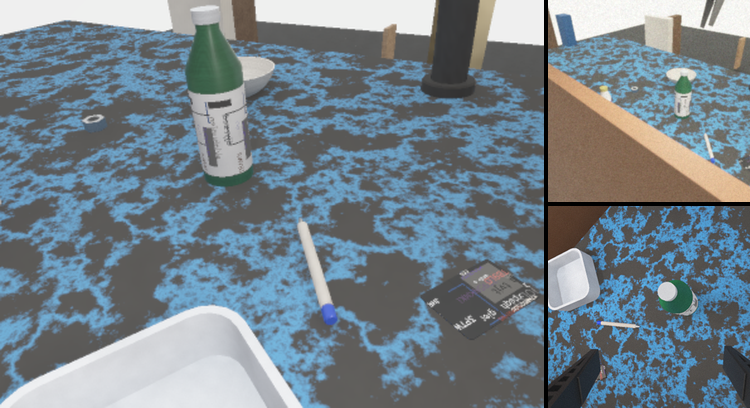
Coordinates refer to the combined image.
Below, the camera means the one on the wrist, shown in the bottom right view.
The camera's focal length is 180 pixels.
Before approaching the bottle, how far must I move horizontally and vertically to be lined up? Answer in a sentence. Translate 1.4 inches right and 0.1 inches up.
Based on this wrist cam shot, is the pen left of where the TCP is now? Return a boolean. true
